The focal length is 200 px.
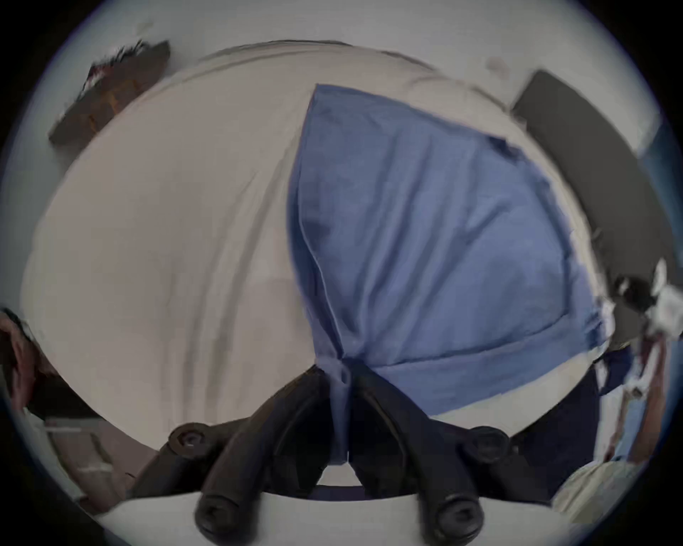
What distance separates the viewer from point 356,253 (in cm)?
16.0

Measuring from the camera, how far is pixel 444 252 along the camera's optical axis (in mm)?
173

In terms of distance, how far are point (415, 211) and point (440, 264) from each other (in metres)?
0.06

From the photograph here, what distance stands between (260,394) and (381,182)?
20.9cm

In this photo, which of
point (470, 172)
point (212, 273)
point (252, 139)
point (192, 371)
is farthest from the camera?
point (470, 172)

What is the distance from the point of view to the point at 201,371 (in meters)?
0.11

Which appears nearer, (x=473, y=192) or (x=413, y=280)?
(x=413, y=280)

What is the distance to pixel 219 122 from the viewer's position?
7.88 inches

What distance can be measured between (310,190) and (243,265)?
0.292 feet

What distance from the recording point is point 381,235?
16.8 cm

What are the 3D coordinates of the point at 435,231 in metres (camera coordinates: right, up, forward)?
(0.089, 0.041, 0.178)

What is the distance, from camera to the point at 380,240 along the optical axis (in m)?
0.17

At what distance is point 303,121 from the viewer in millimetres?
219

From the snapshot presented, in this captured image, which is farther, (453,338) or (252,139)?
(252,139)

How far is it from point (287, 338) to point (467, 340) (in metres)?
0.15

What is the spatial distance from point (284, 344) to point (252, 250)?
0.247 feet

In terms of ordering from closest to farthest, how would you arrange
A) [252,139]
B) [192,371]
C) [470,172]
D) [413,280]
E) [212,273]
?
[192,371] → [212,273] → [413,280] → [252,139] → [470,172]

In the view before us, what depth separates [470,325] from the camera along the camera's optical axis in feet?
0.52

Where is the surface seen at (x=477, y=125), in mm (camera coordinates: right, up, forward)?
(368, 404, 369)

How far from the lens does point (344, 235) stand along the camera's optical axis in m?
0.16

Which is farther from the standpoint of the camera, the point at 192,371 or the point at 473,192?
the point at 473,192

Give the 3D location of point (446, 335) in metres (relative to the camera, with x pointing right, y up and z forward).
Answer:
(0.090, -0.053, 0.155)

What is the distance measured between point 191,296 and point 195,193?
105 millimetres
